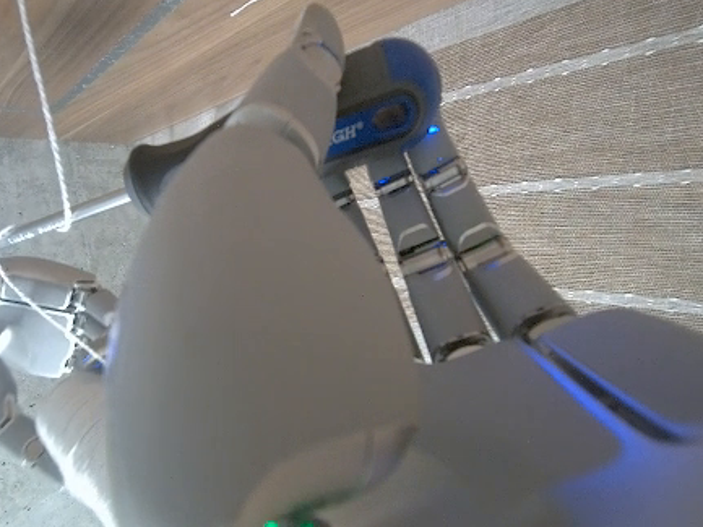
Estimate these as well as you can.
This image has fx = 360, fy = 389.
Q: Camera-to-spot at 353,104 range?
A: 4.4 inches.
Q: I wonder if the spot at 539,146 is further away from the camera than the spot at 422,257.
A: Yes.
Q: Order the spot at 470,197 and the spot at 161,130 by distance to the camera: which is closest?
A: The spot at 470,197.
Q: The spot at 47,338 further away than the spot at 543,245?
A: No.
